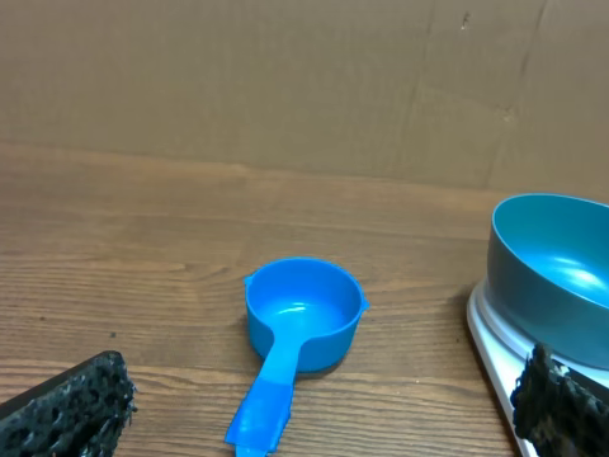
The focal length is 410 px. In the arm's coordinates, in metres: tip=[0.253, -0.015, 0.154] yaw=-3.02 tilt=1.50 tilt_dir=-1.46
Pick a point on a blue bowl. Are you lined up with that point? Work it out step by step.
Blue bowl: at (605, 286)
Going straight down, the gripper lands: below the image
Error right in the image ≈ 0.259 m
Error up in the image ≈ 0.223 m
Image right, in the arm's axes = (cos(yaw), sin(yaw)) = (cos(-3.02), sin(-3.02)) = (-0.993, -0.121)
Image up, in the arm's axes = (-sin(yaw), cos(yaw)) = (0.121, -0.993)
Move = error right × image right + error up × image up = 0.259 × (-0.993, -0.121) + 0.223 × (0.121, -0.993) = (-0.230, -0.253) m
New position = tip + move = (0.253, -0.015) + (-0.230, -0.253) = (0.023, -0.268) m
Distance to move = √((-0.230)² + (-0.253)²) = 0.342 m
Lined up (within 0.02 m)? 0.342 ≥ 0.02, so no
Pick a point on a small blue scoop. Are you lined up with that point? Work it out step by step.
Small blue scoop: at (307, 305)
Going straight down, the gripper lands: below the image
Error right in the image ≈ 0.001 m
Error up in the image ≈ 0.202 m
Image right, in the arm's axes = (cos(yaw), sin(yaw)) = (cos(-3.02), sin(-3.02)) = (-0.993, -0.121)
Image up, in the arm's axes = (-sin(yaw), cos(yaw)) = (0.121, -0.993)
Move = error right × image right + error up × image up = 0.001 × (-0.993, -0.121) + 0.202 × (0.121, -0.993) = (0.023, -0.201) m
New position = tip + move = (0.253, -0.015) + (0.023, -0.201) = (0.276, -0.216) m
Distance to move = √(0.023² + (-0.201)²) = 0.202 m
Lined up (within 0.02 m)? 0.202 ≥ 0.02, so no
